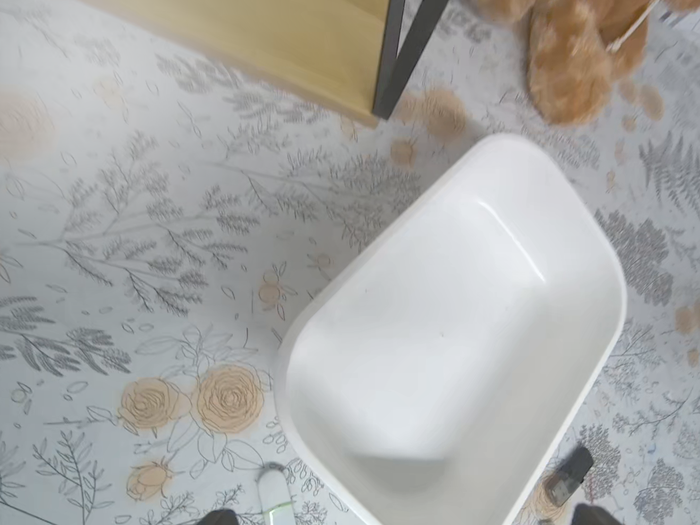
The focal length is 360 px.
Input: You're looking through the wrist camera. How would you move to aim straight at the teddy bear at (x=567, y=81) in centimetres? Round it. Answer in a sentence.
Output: The horizontal and vertical correction to target the teddy bear at (x=567, y=81) is 15 centimetres right and 12 centimetres up.
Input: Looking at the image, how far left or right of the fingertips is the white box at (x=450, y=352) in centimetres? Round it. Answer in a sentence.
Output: Centering the tool tip on the white box at (x=450, y=352) calls for a sideways translation of 4 centimetres right.
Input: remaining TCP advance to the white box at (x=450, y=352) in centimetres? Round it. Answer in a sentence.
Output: To be level with the white box at (x=450, y=352), the gripper must still advance 18 centimetres.
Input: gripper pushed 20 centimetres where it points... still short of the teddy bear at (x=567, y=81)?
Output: Yes.
